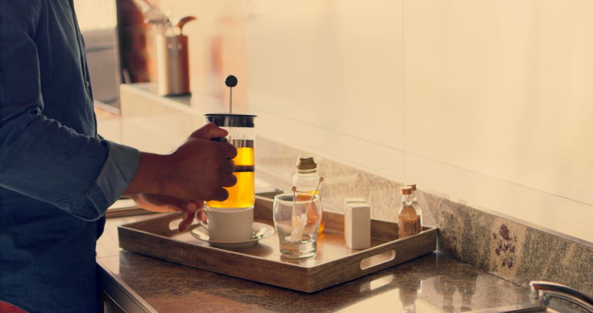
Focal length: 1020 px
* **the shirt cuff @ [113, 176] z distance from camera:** 147 cm.
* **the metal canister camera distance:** 306 cm.
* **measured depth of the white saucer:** 187 cm.
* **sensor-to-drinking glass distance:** 168 cm.
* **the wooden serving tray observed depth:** 172 cm.
